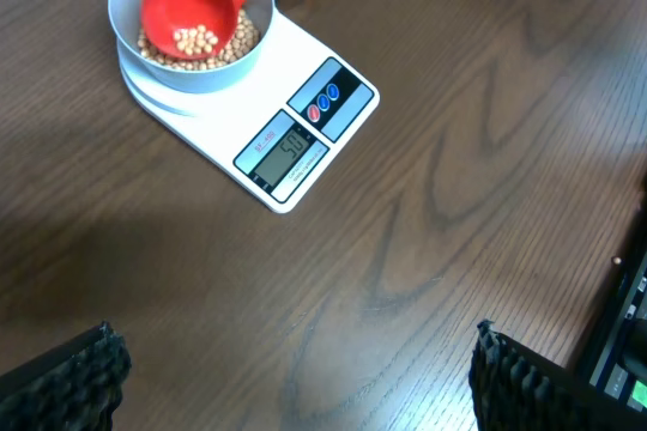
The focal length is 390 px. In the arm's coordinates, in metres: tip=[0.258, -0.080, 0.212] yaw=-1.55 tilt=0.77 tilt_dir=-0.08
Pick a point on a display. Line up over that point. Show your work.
Display: at (292, 145)
Spot straight below the gripper: (273, 344)
Gap right in the picture ≈ 0.011 m
Gap up in the picture ≈ 0.163 m
Picture right, in the arm's axes = (cos(yaw), sin(yaw)) = (cos(-1.55), sin(-1.55)) = (0.021, -1.000)
Picture up, in the arm's axes = (-sin(yaw), cos(yaw)) = (1.000, 0.021)
Move = gap right × picture right + gap up × picture up = 0.011 × (0.021, -1.000) + 0.163 × (1.000, 0.021) = (0.163, -0.008) m
New position = tip + move = (0.258, -0.080) + (0.163, -0.008) = (0.421, -0.088) m
Length of the move = √(0.163² + (-0.008)²) = 0.163 m
Lined up already (within 0.02 m)? 0.163 ≥ 0.02, so no
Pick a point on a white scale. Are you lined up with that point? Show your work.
White scale: at (245, 123)
Spot straight below the gripper: (273, 344)
Gap right in the picture ≈ -0.030 m
Gap up in the picture ≈ 0.178 m
Picture right, in the arm's axes = (cos(yaw), sin(yaw)) = (cos(-1.55), sin(-1.55)) = (0.021, -1.000)
Picture up, in the arm's axes = (-sin(yaw), cos(yaw)) = (1.000, 0.021)
Move = gap right × picture right + gap up × picture up = -0.030 × (0.021, -1.000) + 0.178 × (1.000, 0.021) = (0.177, 0.034) m
New position = tip + move = (0.258, -0.080) + (0.177, 0.034) = (0.435, -0.046) m
Length of the move = √(0.177² + 0.034²) = 0.180 m
Lined up (within 0.02 m)? 0.180 ≥ 0.02, so no
